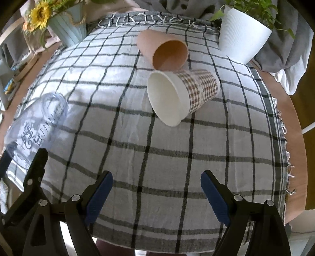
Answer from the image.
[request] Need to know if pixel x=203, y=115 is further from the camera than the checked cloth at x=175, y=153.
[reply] yes
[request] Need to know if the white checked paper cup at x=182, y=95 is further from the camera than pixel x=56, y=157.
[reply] no
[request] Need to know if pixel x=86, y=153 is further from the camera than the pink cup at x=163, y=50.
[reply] no
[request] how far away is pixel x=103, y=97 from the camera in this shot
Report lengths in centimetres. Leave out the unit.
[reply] 20.0
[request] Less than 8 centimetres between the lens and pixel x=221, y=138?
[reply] no
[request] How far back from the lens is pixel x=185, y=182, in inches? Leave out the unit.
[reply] 5.8
